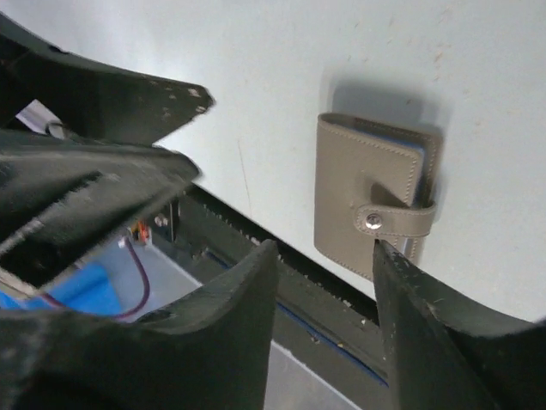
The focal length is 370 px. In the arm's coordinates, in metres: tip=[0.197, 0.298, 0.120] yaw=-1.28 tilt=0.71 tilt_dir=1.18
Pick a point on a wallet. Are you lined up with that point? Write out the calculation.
Wallet: pixel (378, 158)
Where the gripper would land if lowered straight down: (407, 179)
Offset right in the image ~ -0.019 m
Offset up in the image ~ 0.010 m
Image right, in the arm's axes = (cos(yaw), sin(yaw)) = (cos(-1.28), sin(-1.28)) = (0.287, -0.958)
Image up, in the arm's axes = (-sin(yaw), cos(yaw)) = (0.958, 0.287)
Move = offset right * image right + offset up * image up = -0.019 * (0.287, -0.958) + 0.010 * (0.958, 0.287) = (0.004, 0.021) m
New position = tip + move = (0.197, 0.298) + (0.004, 0.021) = (0.201, 0.319) m
Length of the move = sqrt(0.004**2 + 0.021**2) = 0.021 m
Lined up (within 0.02 m)? 0.021 >= 0.02, so no
